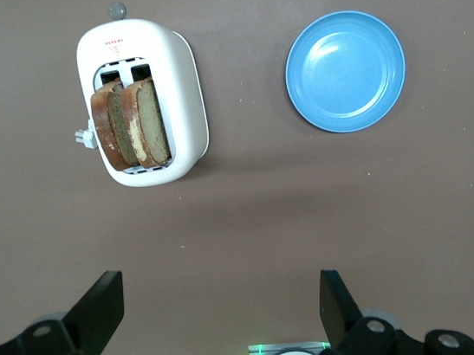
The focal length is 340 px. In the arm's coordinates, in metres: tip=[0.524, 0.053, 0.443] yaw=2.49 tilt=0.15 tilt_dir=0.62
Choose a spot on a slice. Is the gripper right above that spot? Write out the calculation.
Slice: at (111, 127)
Going straight down, the gripper lands at: (249, 128)
Offset right in the image ~ -0.151 m
Offset up in the image ~ 0.040 m
Image right, in the arm's axes = (cos(yaw), sin(yaw)) = (cos(2.49), sin(2.49)) = (-0.795, 0.606)
Image up, in the arm's axes = (-sin(yaw), cos(yaw)) = (-0.606, -0.795)
Move = offset right * image right + offset up * image up = -0.151 * (-0.795, 0.606) + 0.040 * (-0.606, -0.795) = (0.096, -0.123) m
Goal = tip + move = (0.524, 0.053) + (0.096, -0.123) = (0.620, -0.070) m
Length of the move = sqrt(0.096**2 + (-0.123)**2) = 0.156 m
Lined up (within 0.02 m)? 0.156 >= 0.02, so no
